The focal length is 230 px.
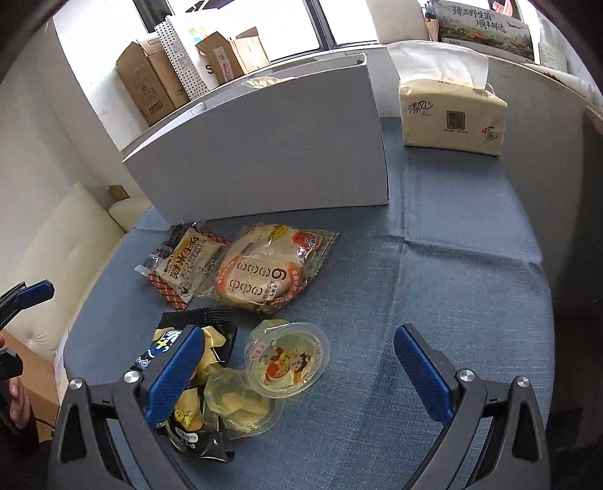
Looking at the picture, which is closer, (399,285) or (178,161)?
(399,285)

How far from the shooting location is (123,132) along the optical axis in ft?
2.14

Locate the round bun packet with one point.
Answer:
(260,277)

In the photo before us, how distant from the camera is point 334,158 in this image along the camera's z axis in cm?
16.6

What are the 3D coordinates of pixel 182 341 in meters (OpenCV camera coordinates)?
(-0.052, 0.036, 0.091)

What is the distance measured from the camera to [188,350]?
0.09 metres

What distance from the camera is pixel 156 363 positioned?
0.07 m

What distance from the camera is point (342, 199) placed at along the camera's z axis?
19.7 centimetres

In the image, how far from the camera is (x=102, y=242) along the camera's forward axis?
0.96 metres

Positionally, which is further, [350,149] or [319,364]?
[350,149]

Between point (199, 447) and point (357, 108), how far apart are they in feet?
0.73

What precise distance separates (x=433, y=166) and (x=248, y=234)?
8.04 inches

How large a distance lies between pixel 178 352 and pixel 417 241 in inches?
6.54

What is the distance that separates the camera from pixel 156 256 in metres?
0.23

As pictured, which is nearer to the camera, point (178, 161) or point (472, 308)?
point (472, 308)

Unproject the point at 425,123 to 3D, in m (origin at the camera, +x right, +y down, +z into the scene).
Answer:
(0.147, -0.158, 0.202)

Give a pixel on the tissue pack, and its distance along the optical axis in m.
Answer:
(452,117), 0.178 m

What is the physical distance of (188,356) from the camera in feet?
0.30

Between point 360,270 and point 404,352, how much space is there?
7.3 cm
